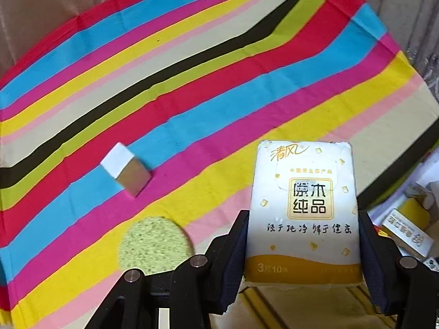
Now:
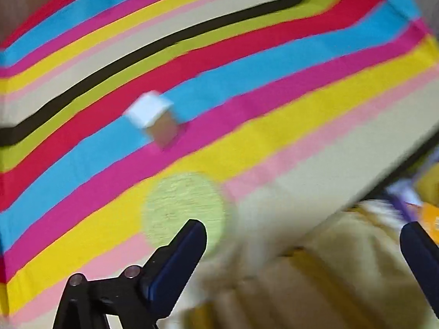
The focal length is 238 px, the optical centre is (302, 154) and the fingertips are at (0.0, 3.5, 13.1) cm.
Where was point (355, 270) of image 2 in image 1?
[299, 309]
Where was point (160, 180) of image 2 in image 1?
[135, 223]
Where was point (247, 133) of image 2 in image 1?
[210, 176]
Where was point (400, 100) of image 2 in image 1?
[368, 125]
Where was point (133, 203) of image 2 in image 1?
[113, 243]
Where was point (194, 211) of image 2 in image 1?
[161, 252]
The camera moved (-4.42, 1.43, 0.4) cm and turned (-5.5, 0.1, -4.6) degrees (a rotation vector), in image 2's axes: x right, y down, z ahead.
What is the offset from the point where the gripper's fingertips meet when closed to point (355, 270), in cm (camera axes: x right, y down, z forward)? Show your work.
Same point in image 1: (299, 309)
Lens distortion: too large to triangulate
Depth ≈ 14.0 cm
Right of the camera ≈ 3.5 cm
Down from the camera ≈ 7.6 cm
Offset = (right, down, depth) − fingertips = (3.5, 7.6, 14.0) − (0.0, 3.5, 13.1) = (3.5, 4.1, 0.9) cm
Would closing now pinch that exact spot? no
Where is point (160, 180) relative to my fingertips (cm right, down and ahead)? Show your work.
Same point in image 1: (135, 223)
Lens distortion: too large to triangulate
Depth ≈ 18.5 cm
Right of the camera ≈ -12.7 cm
Down from the camera ≈ 2.4 cm
Offset = (right, down, depth) − fingertips = (-12.7, 2.4, 18.5) − (0.0, 3.5, 13.1) = (-12.7, -1.1, 5.4) cm
Would closing now pinch that exact spot? no
